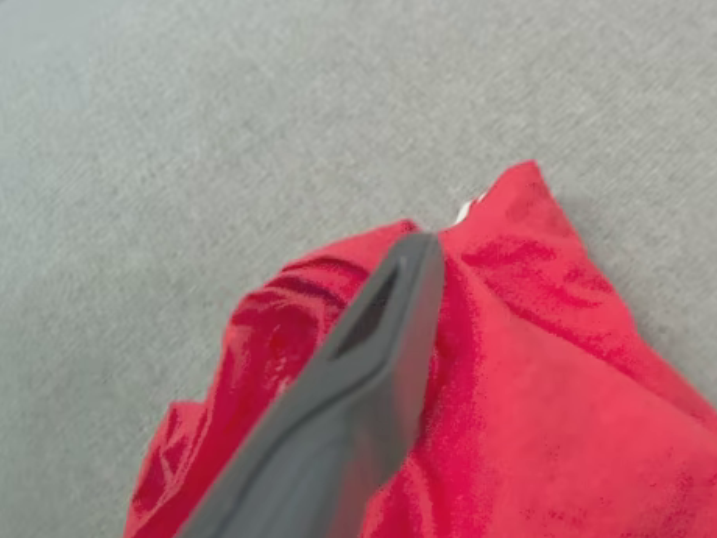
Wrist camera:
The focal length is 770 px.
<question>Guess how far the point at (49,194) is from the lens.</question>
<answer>0.389 metres</answer>
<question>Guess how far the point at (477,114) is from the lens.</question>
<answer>0.286 metres</answer>
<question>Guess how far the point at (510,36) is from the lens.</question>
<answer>0.306 metres</answer>
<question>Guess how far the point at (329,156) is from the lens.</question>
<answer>0.309 metres</answer>
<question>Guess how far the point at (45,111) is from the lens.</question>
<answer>0.437 metres</answer>
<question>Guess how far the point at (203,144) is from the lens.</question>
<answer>0.352 metres</answer>
